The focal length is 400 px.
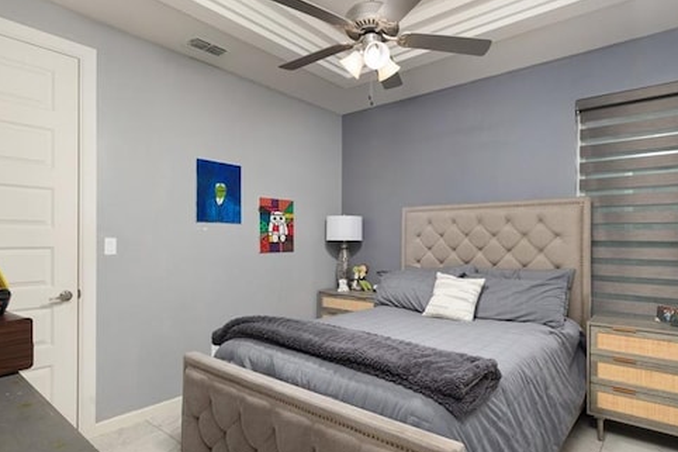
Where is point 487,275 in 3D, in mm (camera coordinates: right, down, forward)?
(1197, 396, 3094)

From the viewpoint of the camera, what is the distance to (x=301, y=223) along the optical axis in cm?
420

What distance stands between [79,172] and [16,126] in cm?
38

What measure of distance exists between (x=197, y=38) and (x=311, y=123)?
153cm

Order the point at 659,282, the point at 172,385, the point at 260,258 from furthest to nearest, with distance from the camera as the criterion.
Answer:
the point at 260,258, the point at 172,385, the point at 659,282

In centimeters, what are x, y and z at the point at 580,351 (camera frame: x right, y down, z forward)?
(162, 84, 251)

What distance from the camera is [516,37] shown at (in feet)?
9.23

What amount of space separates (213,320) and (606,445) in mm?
2987

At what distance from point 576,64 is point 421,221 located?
5.88 ft

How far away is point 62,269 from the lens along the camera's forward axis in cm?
270

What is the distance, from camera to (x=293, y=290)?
407 centimetres

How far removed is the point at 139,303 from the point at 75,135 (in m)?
1.19

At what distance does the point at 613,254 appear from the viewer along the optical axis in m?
2.77

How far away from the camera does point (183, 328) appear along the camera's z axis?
3.24 meters

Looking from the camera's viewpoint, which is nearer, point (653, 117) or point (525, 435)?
point (525, 435)

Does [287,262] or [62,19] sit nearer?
[62,19]

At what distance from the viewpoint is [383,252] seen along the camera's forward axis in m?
4.27

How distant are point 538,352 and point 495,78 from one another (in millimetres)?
2462

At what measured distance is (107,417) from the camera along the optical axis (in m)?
2.82

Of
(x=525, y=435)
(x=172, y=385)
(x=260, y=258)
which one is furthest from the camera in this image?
(x=260, y=258)

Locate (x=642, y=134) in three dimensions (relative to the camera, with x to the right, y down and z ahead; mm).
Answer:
(2180, -656, 2705)

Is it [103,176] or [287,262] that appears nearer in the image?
[103,176]

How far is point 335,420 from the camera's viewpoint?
4.73 feet
